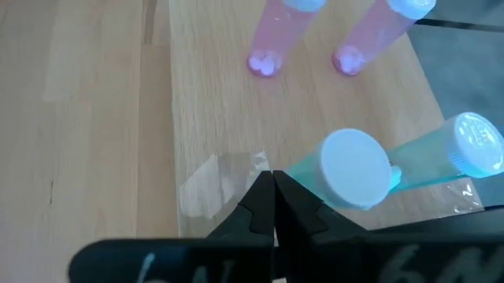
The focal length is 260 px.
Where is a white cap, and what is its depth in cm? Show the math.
Position in the image: (475, 140)
Edges: (469, 112), (481, 177)
Apparent span = √((481 - 469)² + (177 - 112)²) = 66 px
Actual span ≈ 2.8 cm
Depth = focal length × actual span / apparent span = 260 × 2.8 / 66 = 11.0 cm
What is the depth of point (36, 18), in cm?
29.6
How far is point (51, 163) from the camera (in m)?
0.245
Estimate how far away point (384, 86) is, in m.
0.188
